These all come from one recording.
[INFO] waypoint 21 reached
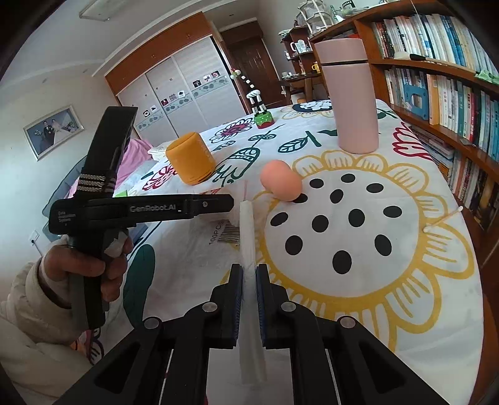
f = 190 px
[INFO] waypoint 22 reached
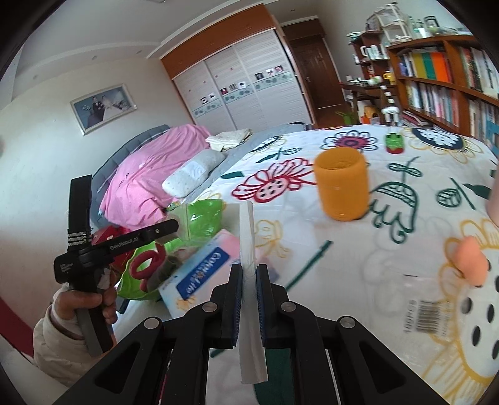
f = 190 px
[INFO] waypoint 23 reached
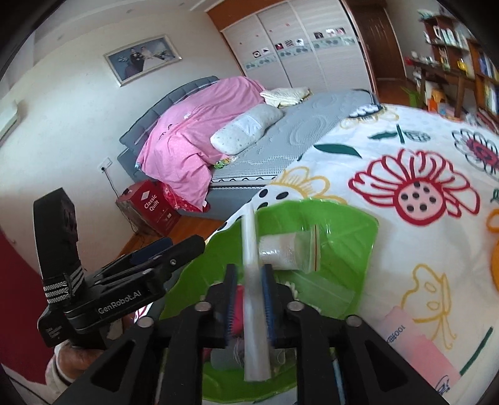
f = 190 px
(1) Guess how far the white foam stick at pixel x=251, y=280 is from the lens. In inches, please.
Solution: Approx. 4.6 inches.
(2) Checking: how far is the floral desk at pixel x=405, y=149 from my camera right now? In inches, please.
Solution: Approx. 8.8 inches.
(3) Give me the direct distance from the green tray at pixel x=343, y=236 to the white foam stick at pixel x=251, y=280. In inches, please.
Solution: Approx. 4.0 inches.
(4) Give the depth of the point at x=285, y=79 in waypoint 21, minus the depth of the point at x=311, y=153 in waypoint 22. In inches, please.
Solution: 42.5 inches.
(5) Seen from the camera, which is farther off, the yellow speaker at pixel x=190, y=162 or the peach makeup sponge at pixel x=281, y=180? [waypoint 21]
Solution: The yellow speaker.
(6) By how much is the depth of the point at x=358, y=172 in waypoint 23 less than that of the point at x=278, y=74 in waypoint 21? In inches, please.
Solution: 150.2 inches.
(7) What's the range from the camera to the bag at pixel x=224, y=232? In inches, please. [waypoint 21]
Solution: Approx. 8.4 inches.
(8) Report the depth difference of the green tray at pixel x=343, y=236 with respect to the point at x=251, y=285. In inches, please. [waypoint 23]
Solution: Approx. 2.0 inches.
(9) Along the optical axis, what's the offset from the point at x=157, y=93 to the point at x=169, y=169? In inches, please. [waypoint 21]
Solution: Approx. -91.6 inches.
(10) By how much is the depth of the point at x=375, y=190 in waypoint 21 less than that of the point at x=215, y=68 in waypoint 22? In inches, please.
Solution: 101.0 inches.
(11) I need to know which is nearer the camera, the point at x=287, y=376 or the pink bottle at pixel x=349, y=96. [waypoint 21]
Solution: The point at x=287, y=376.
